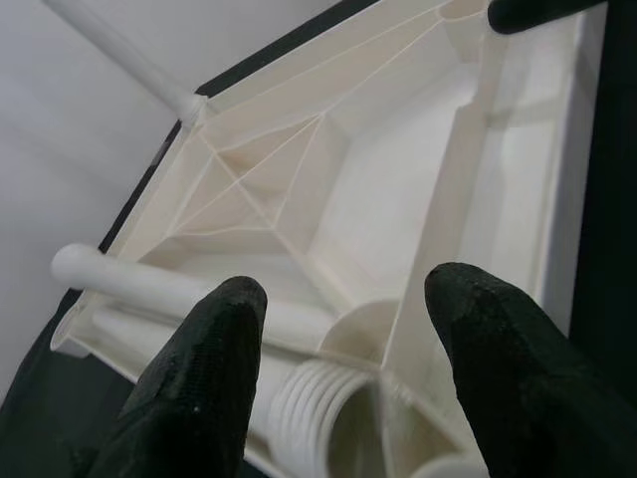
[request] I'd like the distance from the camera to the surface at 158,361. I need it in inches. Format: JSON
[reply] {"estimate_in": 2.6}
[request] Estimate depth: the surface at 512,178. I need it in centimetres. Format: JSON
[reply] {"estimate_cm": 17.3}
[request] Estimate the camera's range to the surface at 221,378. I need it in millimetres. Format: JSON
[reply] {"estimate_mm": 66}
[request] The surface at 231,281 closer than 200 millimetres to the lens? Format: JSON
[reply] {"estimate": true}
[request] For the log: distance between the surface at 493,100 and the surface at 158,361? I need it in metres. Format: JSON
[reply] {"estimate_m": 0.202}
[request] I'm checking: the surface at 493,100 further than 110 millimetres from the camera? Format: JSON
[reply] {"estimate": true}
